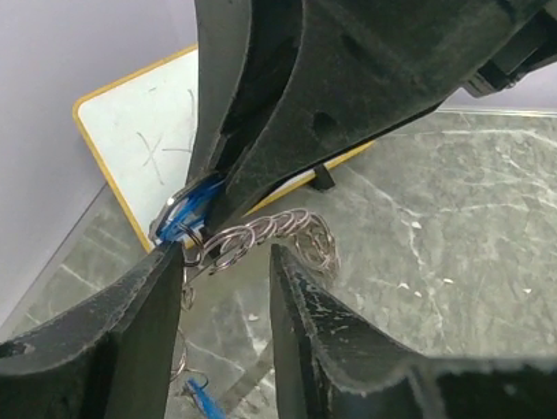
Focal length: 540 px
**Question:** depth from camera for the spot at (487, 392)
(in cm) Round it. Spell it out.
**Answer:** three centimetres

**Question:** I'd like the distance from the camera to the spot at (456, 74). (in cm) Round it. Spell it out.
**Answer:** seven centimetres

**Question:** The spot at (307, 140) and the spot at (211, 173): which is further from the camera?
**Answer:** the spot at (211, 173)

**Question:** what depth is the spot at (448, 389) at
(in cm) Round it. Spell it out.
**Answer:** three centimetres

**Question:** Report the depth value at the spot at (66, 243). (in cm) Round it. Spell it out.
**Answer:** sixty-five centimetres

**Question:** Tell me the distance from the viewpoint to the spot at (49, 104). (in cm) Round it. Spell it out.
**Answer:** sixty-two centimetres

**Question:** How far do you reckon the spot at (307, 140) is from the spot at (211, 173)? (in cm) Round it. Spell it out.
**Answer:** four centimetres

